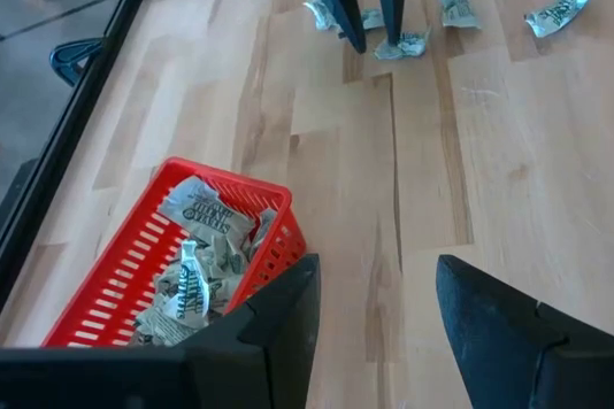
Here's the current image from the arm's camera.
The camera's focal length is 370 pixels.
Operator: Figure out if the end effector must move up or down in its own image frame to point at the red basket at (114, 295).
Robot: down
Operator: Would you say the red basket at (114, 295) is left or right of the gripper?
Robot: left
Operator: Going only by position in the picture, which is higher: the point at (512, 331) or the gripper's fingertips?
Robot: the gripper's fingertips
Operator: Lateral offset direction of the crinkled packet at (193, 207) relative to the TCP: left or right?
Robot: left
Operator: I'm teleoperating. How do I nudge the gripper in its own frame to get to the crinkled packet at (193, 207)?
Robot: left 11.2 cm, down 3.0 cm, forward 13.5 cm
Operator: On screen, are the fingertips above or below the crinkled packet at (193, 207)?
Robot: below
